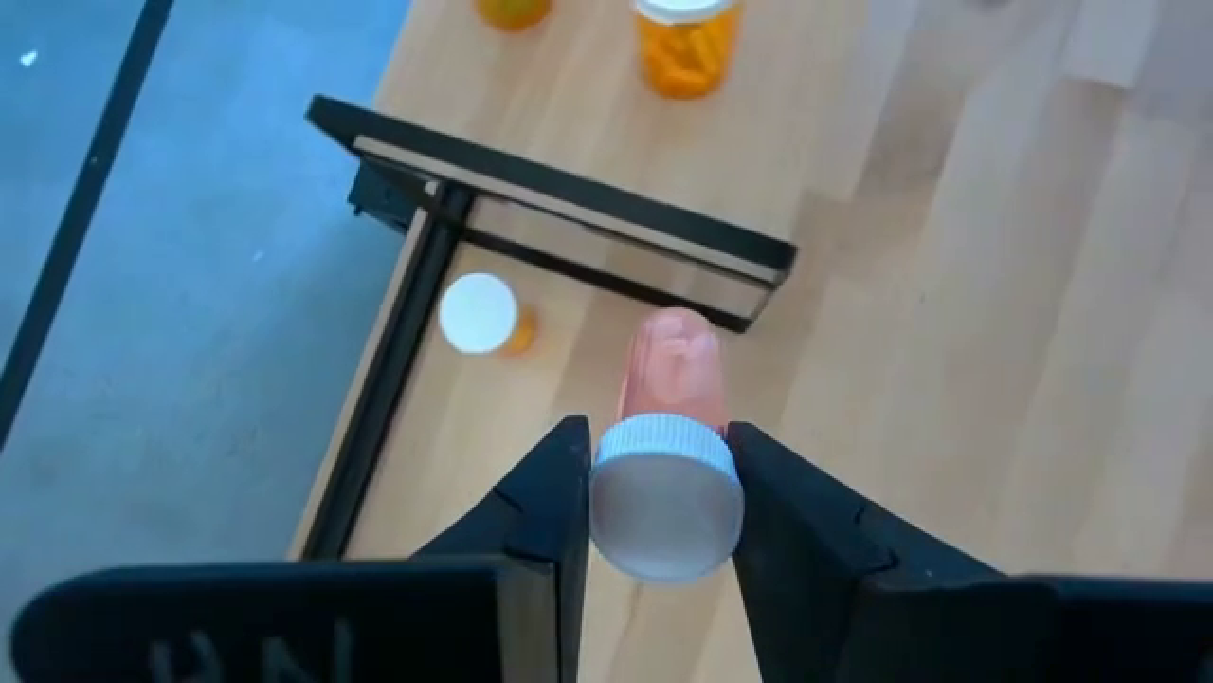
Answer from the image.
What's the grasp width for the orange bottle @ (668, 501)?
2.0 cm
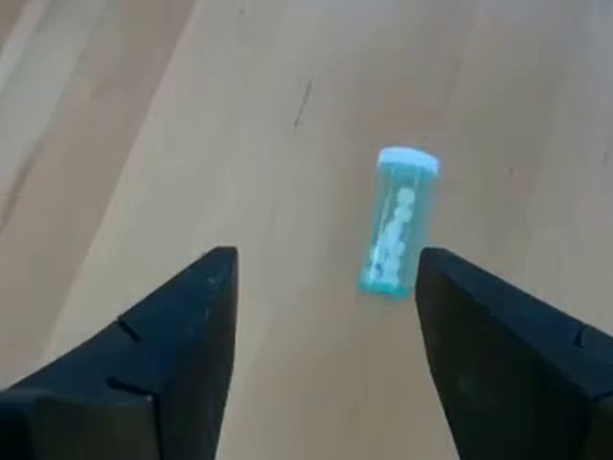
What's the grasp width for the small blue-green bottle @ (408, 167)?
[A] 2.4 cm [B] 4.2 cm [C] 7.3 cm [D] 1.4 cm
[A]
